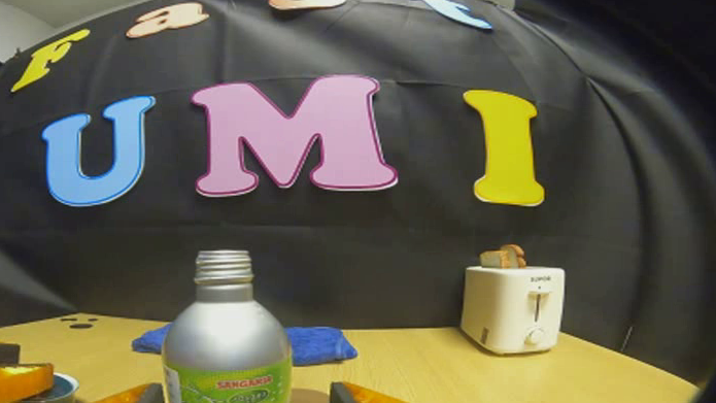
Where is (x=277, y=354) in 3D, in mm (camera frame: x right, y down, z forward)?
(-37, 85, 142)

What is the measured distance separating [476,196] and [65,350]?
81.8cm

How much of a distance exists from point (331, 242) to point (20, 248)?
0.736m

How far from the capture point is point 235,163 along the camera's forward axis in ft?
1.920

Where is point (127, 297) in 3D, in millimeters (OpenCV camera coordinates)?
(-476, 216, 528)

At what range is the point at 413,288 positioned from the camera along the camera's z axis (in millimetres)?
622

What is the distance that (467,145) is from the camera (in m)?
0.647

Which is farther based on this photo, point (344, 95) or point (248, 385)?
point (344, 95)

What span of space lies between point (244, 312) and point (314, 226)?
0.456 meters

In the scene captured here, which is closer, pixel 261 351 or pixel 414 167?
pixel 261 351

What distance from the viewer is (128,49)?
22.83 inches

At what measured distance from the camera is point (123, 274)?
529 mm

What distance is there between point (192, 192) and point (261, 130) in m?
0.191

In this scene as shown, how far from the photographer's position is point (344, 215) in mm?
608

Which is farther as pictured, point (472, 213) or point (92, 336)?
point (472, 213)

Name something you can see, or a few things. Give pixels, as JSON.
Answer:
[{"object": "teacup", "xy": [57, 395]}]

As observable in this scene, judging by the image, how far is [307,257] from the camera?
23.44 inches

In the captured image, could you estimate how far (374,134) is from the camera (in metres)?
0.626
